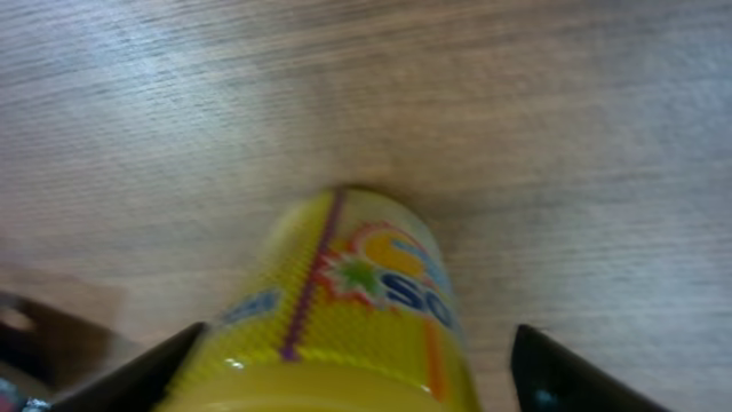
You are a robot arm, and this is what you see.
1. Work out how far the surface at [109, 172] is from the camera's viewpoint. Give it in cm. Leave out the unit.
12.0
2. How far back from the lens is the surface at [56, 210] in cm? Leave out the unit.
12.7
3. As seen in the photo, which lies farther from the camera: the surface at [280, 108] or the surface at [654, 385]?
surface at [654, 385]
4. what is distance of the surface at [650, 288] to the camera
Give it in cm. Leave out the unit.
12.5
